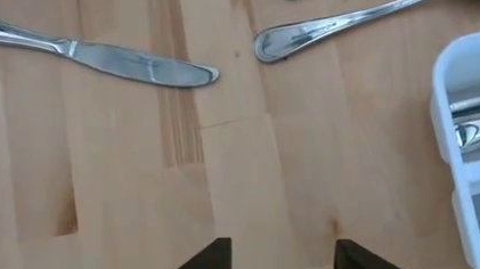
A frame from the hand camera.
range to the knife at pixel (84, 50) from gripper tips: 0.221 m.
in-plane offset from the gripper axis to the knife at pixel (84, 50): Left 0.125 m, up 0.055 m.
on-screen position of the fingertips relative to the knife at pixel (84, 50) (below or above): Below.
